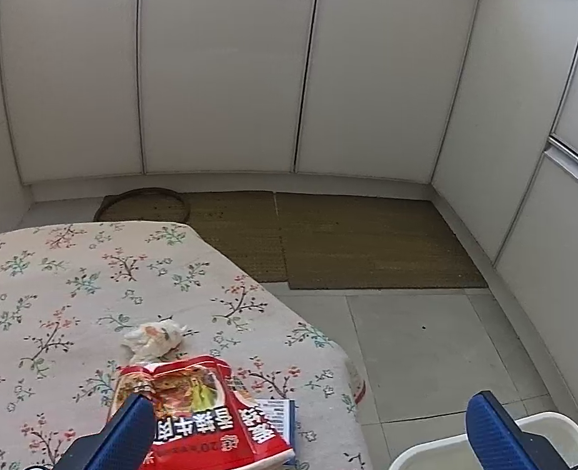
Input: Does pixel (411,301) or pixel (270,151) sit farther from the camera? Tell me briefly.
Output: My answer is pixel (270,151).
Input: nearer the camera? pixel (308,124) or pixel (504,257)
Tell me briefly.
Output: Pixel (504,257) is nearer.
Input: If you measured from the camera, would pixel (289,39) or pixel (0,265) be closer? Tell me briefly.
Output: It's pixel (0,265).
Input: What's the depth to pixel (153,56)? Round it. Tell me briefly.
Output: Somewhere near 79 centimetres.
Input: Determine the distance from pixel (411,301) to pixel (0,265). Round it. Tell me briefly.
Output: I get 74 centimetres.
